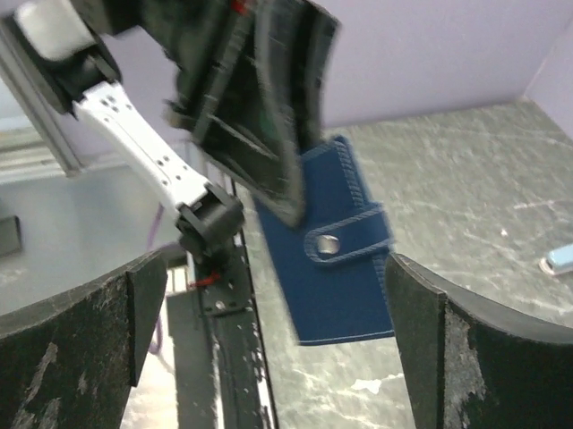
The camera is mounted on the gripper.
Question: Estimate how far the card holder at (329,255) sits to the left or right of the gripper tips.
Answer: 2.6 centimetres to the right, roughly.

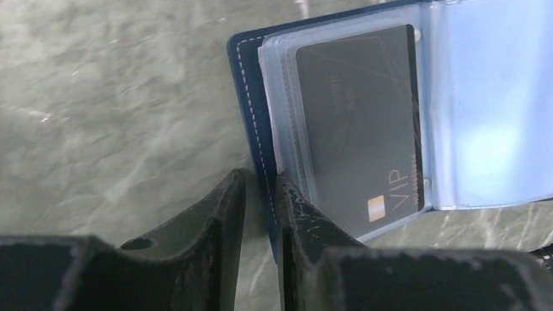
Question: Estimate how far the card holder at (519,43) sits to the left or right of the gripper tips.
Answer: 10.6 centimetres to the right, roughly.

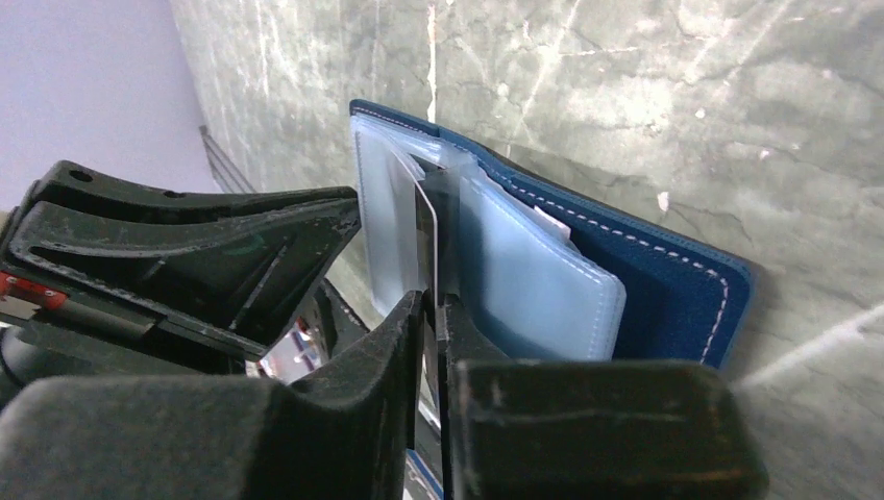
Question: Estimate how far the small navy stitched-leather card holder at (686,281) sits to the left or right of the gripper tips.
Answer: 5.3 centimetres to the right, roughly.

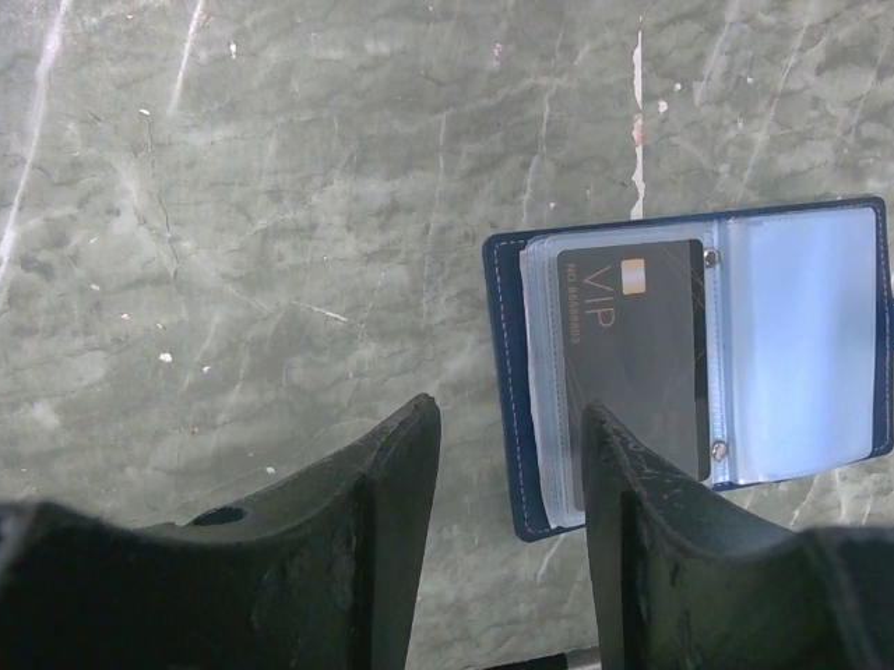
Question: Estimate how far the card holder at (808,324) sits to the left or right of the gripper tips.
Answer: 10.5 centimetres to the right, roughly.

